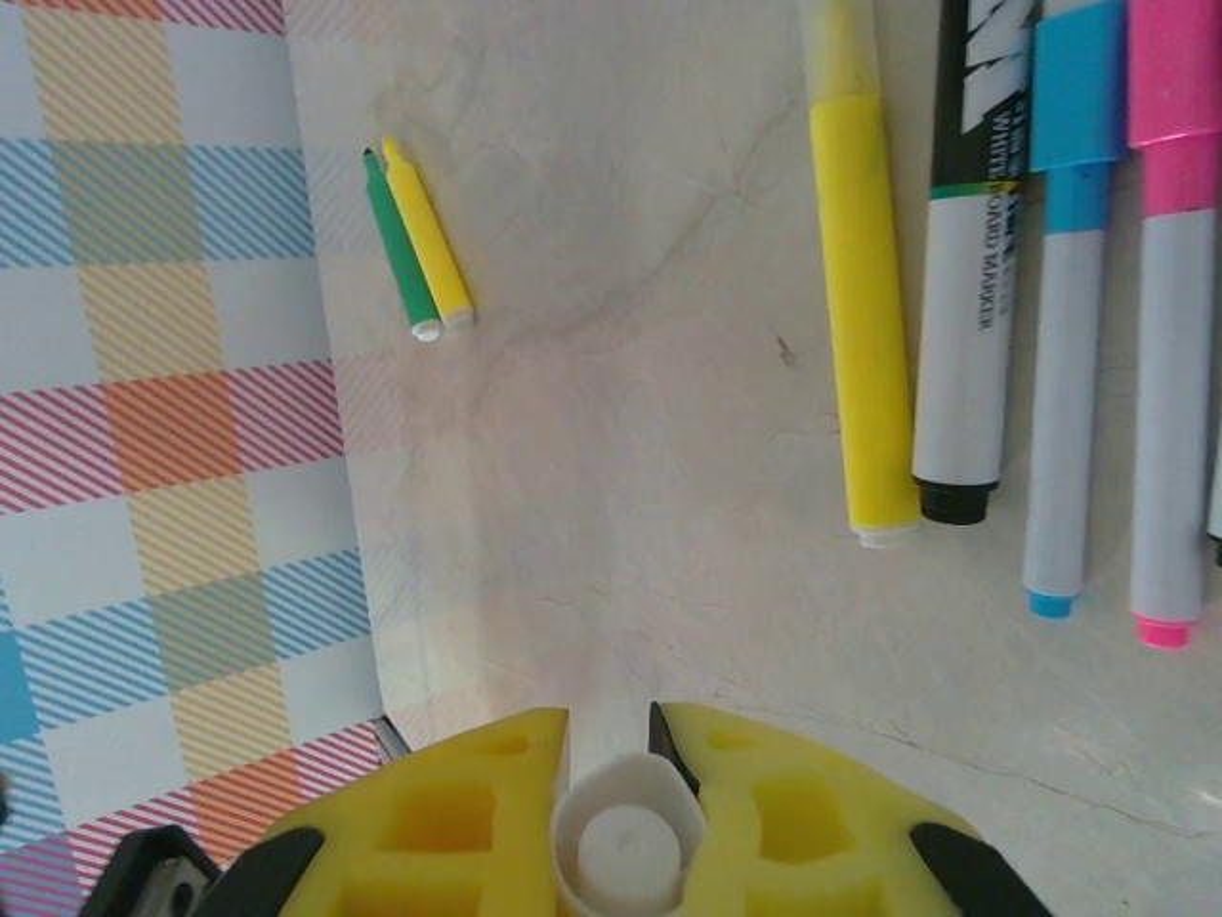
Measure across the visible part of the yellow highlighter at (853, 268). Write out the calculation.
True size ≈ 1.5 cm
Edges: (825, 271), (897, 264)
Apparent size = √((897 − 825)² + (271 − 264)²) = 72 px
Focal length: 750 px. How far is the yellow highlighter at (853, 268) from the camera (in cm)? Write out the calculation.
Depth = focal length × true size / apparent size = 750 × 1.5 / 72 = 15.6 cm
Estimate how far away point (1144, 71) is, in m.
0.113
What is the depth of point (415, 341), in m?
0.435
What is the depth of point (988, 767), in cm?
17.0
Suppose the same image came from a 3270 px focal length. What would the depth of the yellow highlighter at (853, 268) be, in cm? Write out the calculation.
Depth = focal length × true size / apparent size = 3270 × 1.5 / 72 = 68.1 cm
